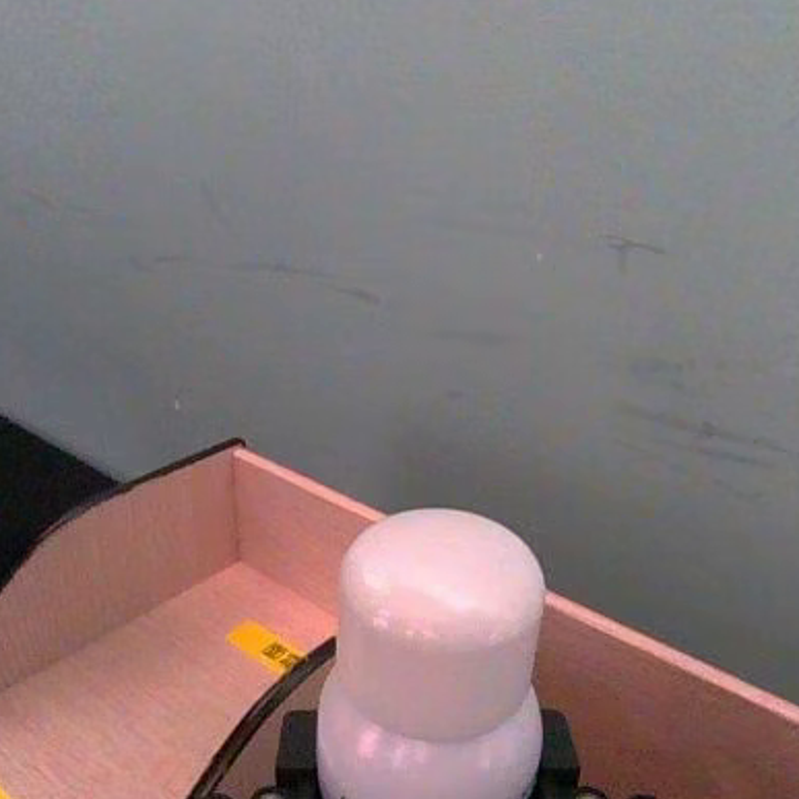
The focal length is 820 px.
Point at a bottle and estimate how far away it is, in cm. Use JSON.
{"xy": [428, 721], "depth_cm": 12.6}
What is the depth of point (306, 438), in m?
0.436
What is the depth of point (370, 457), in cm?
41.0
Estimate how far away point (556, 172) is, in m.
0.292
